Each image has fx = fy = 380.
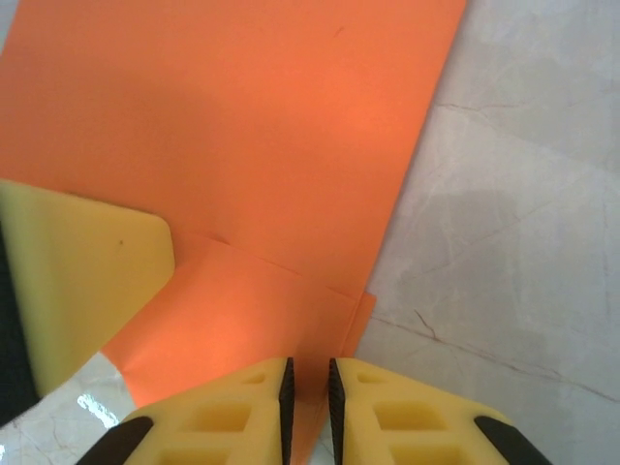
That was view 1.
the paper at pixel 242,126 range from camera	3.8 inches
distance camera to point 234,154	3.9 inches
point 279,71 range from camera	3.8 inches
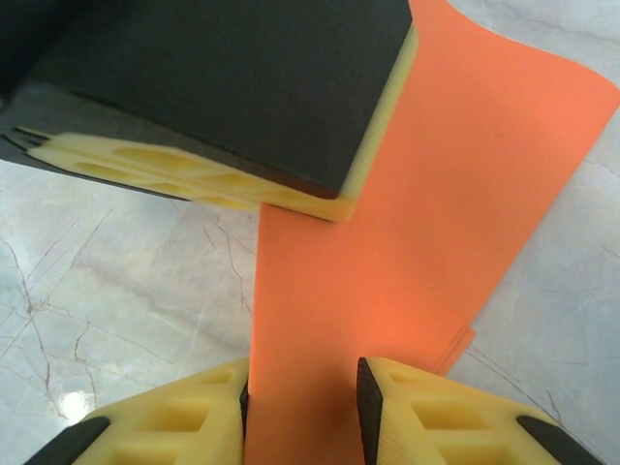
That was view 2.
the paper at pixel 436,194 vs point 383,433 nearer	point 383,433
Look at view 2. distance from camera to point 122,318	4.3 inches
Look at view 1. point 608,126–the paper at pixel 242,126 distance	3.2 inches
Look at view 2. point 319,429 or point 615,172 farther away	point 615,172
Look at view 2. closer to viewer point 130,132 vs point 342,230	point 130,132
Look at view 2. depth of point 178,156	1.7 inches
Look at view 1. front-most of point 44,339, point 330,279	point 44,339
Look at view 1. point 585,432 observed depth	3.1 inches
